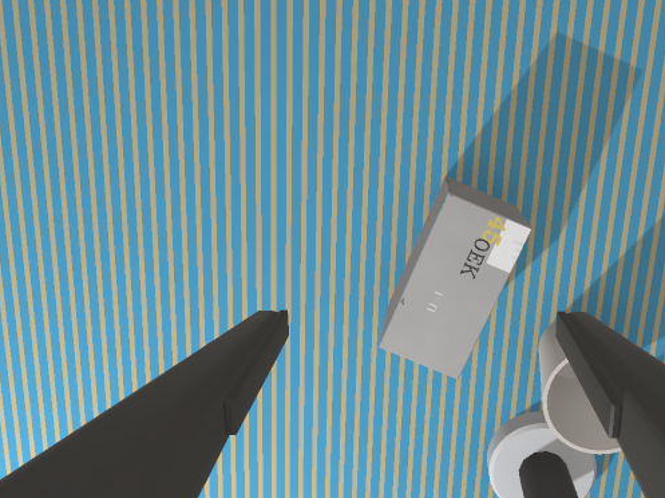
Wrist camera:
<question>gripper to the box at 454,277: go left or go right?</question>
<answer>right</answer>
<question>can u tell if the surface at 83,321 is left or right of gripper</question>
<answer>left</answer>
